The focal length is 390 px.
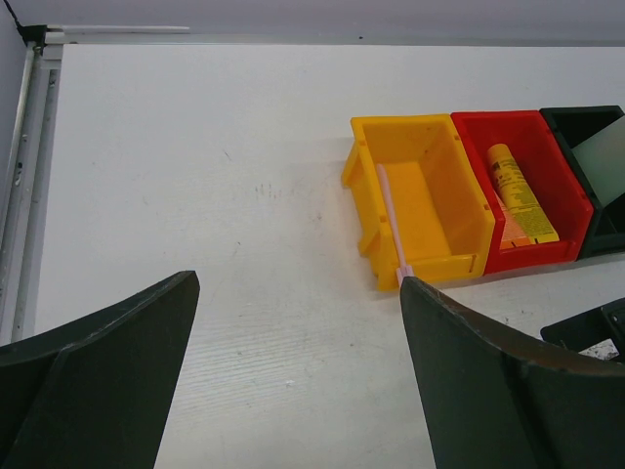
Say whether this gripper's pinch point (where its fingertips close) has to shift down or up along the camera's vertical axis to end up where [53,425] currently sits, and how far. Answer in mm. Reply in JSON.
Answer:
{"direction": "down", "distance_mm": 17}

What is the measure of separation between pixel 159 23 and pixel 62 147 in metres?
0.239

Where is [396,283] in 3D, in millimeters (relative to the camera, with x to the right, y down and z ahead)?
(84, 44, 375)

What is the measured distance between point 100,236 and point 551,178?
501 mm

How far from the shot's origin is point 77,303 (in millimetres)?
363

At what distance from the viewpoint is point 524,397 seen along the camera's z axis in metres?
0.062

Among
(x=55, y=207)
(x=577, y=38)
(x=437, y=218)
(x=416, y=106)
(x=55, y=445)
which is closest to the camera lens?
(x=55, y=445)

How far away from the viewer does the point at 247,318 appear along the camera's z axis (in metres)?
0.381

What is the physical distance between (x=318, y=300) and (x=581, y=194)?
0.305 meters

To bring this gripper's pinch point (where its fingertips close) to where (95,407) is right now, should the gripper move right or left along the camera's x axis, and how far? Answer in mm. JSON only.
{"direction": "left", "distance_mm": 42}

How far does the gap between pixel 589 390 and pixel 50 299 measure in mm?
423

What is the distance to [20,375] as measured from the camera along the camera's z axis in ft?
0.202

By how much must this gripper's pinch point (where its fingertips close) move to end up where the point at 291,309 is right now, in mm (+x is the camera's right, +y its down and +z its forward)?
(-14, 54, 242)

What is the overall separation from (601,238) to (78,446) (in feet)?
1.695

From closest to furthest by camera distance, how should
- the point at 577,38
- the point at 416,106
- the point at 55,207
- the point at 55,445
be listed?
the point at 55,445 → the point at 55,207 → the point at 416,106 → the point at 577,38

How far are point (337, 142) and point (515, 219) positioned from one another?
0.230m

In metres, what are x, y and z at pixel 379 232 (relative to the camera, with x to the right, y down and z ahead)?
(0.065, -0.006, 0.364)

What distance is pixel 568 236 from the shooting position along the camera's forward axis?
1.385 ft

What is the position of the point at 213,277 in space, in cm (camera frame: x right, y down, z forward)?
(-9.9, 4.0, 39.3)

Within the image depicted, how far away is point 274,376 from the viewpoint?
362mm

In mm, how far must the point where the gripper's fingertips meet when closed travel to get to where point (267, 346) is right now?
242

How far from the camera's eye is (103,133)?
446mm

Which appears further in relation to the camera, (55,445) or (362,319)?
(362,319)

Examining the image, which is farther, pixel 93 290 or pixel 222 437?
pixel 93 290

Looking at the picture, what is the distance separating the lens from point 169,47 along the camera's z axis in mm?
519

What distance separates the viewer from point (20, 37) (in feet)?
1.671

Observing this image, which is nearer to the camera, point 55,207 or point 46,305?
point 46,305
